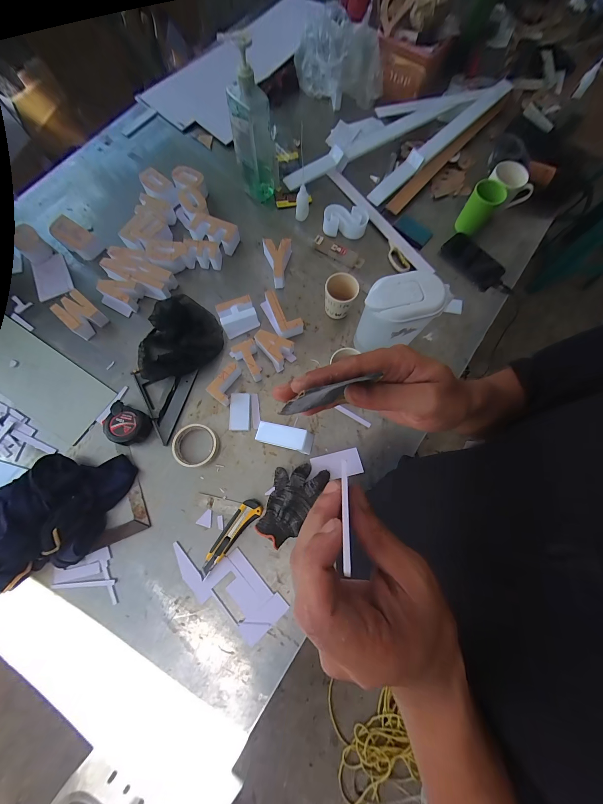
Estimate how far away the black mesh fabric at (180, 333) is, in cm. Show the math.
Opposite edges: (180, 294), (180, 378)
Physical size ≈ 19.7 cm
Apparent size = 378 - 294 = 84 px
Focal length ≈ 280 px
Distance from the camera = focal length × physical size / apparent size = 280 × 19.7 / 84 = 65.7 cm
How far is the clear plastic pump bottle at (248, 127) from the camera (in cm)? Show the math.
Opposite edges: (236, 30), (263, 203)
Physical size ≈ 40.8 cm
Apparent size = √((263 - 236)² + (203 - 30)²) = 175 px
Distance from the camera = focal length × physical size / apparent size = 280 × 40.8 / 175 = 65.3 cm
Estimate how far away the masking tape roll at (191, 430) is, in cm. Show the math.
Opposite edges: (171, 446), (219, 446)
Physical size ≈ 10.2 cm
Apparent size = 219 - 171 = 48 px
Distance from the camera = focal length × physical size / apparent size = 280 × 10.2 / 48 = 59.5 cm
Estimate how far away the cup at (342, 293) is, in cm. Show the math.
Opposite edges: (342, 272), (342, 319)
Physical size ≈ 11.0 cm
Apparent size = 319 - 272 = 47 px
Distance from the camera = focal length × physical size / apparent size = 280 × 11.0 / 47 = 65.5 cm
